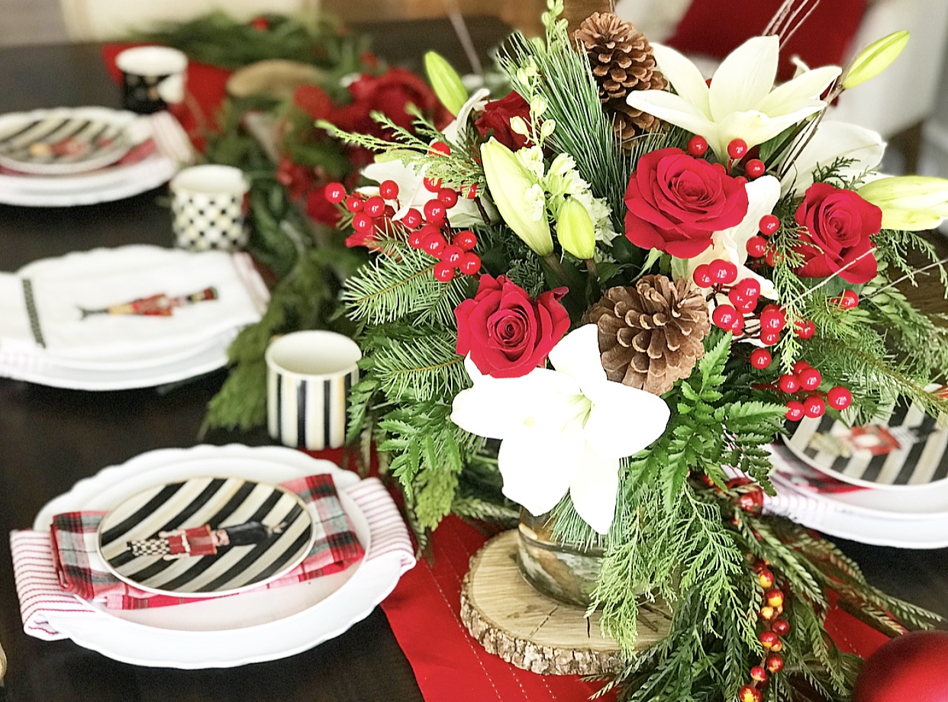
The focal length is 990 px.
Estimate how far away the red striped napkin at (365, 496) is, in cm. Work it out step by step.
Edge pixels: (15, 585), (407, 527)
True span ≈ 29.4 cm
Apparent span = √((407 - 15)² + (585 - 527)²) = 396 px
Depth = focal length · true span / apparent span = 990 · 29.4 / 396 = 73.5 cm
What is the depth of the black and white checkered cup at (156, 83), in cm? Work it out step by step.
Edge pixels: (115, 61), (188, 61)
True span ≈ 11.2 cm
Apparent span = 188 - 115 = 73 px
Depth = focal length · true span / apparent span = 990 · 11.2 / 73 = 151.9 cm
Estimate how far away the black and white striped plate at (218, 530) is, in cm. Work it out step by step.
Edge pixels: (96, 540), (315, 540)
True span ≈ 17.2 cm
Apparent span = 315 - 96 = 219 px
Depth = focal length · true span / apparent span = 990 · 17.2 / 219 = 77.8 cm
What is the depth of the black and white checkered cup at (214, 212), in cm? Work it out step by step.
Edge pixels: (208, 164), (208, 250)
True span ≈ 10.4 cm
Apparent span = 250 - 164 = 86 px
Depth = focal length · true span / apparent span = 990 · 10.4 / 86 = 119.7 cm
